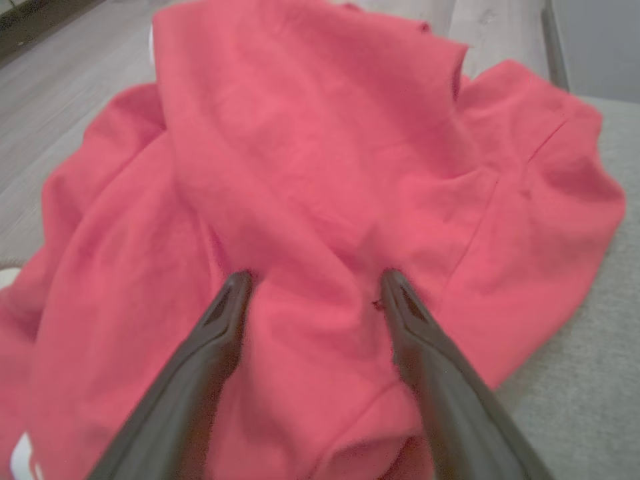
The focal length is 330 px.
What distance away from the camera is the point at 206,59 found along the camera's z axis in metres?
0.14

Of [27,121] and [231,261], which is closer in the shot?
[231,261]

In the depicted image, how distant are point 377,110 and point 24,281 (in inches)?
6.19

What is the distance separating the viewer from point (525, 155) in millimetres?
143

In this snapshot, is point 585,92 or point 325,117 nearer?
point 325,117

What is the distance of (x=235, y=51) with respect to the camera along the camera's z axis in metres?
0.14

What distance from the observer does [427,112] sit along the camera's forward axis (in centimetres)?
13.3

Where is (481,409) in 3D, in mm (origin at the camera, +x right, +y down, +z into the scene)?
(31, 32, 60)

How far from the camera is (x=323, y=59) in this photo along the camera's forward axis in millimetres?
142

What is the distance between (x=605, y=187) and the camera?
0.444 feet

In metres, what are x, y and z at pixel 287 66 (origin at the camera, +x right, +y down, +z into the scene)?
(-0.013, -0.070, 0.134)

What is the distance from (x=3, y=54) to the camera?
125.9 centimetres

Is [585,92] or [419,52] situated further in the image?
[585,92]

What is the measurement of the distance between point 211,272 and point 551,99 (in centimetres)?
17.9

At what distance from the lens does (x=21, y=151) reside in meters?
0.87

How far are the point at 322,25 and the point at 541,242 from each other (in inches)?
4.93

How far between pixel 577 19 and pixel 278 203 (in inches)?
38.62
